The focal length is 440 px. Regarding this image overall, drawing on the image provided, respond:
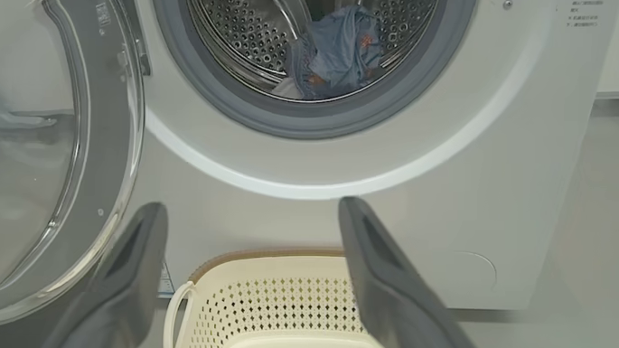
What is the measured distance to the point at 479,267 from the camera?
0.639 metres

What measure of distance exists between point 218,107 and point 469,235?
0.361 m

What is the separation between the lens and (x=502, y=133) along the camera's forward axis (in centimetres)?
53.0

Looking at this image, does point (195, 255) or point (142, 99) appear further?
point (195, 255)

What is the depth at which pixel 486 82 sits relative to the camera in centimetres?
51.7

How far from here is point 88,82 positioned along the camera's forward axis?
1.277ft

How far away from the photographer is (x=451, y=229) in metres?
0.605

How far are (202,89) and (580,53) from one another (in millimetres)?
404

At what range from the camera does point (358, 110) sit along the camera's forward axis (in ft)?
1.787

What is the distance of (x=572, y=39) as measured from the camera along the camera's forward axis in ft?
1.557

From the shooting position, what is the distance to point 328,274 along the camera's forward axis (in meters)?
0.632

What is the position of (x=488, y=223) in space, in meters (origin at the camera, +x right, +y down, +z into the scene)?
(0.224, 0.063, 0.598)

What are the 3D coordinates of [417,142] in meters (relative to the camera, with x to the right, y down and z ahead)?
(0.128, -0.038, 0.559)

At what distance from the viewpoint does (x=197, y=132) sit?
0.560 m

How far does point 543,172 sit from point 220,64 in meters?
0.402

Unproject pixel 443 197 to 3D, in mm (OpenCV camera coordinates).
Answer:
(163, 29, 578)

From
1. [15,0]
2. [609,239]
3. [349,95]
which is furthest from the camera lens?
[609,239]

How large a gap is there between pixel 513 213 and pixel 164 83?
461mm

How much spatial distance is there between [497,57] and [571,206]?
1.858ft

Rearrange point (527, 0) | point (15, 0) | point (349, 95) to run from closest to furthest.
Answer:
point (15, 0)
point (527, 0)
point (349, 95)

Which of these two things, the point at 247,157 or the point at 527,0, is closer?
the point at 527,0

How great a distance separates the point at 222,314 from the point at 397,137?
1.119 ft

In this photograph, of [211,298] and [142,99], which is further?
[211,298]
